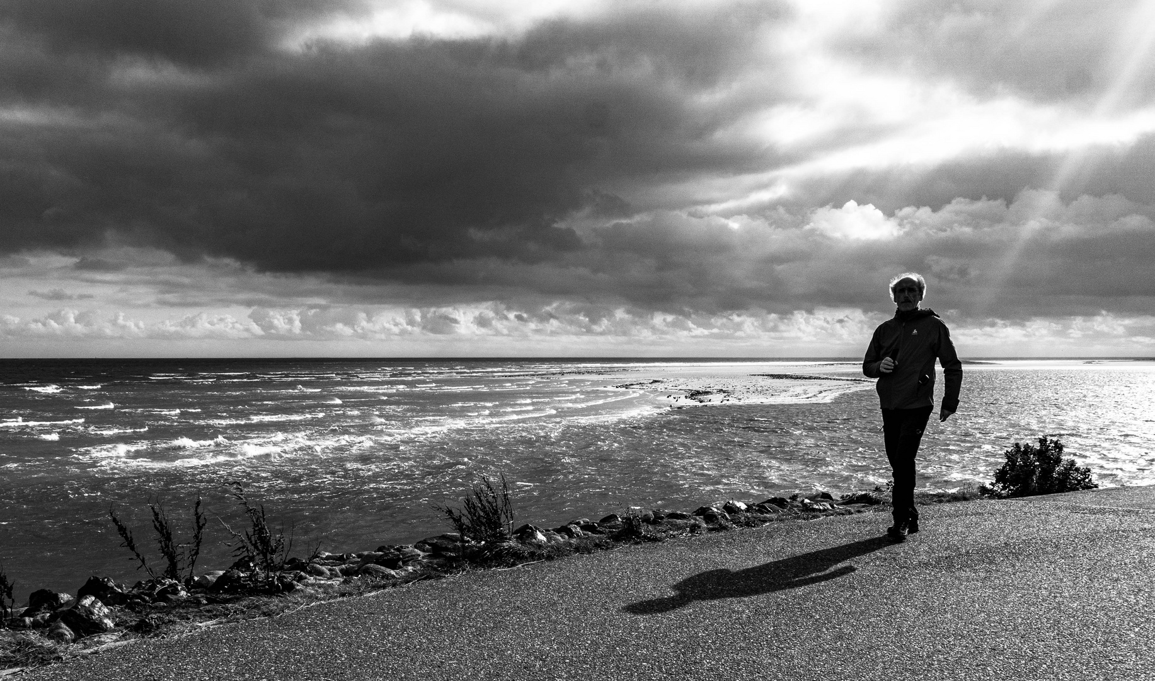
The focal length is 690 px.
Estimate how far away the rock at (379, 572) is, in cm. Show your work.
Edge pixels: (358, 570), (397, 576)
Actual span: about 35.5 cm
Apparent span = sqrt((397 - 358)^2 + (576 - 570)^2) = 39 px
Distance = focal length * actual span / apparent span = 690 * 35.5 / 39 = 628.1 cm
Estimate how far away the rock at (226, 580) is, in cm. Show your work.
Edge pixels: (210, 586), (247, 588)
Actual span: about 30.1 cm
Apparent span = sqrt((247 - 210)^2 + (588 - 586)^2) = 37 px
Distance = focal length * actual span / apparent span = 690 * 30.1 / 37 = 561.3 cm
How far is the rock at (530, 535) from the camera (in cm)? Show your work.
Edge pixels: (514, 533), (547, 541)
Actual span: about 35.9 cm
Apparent span = sqrt((547 - 514)^2 + (541 - 533)^2) = 34 px
Distance = focal length * actual span / apparent span = 690 * 35.9 / 34 = 728.6 cm
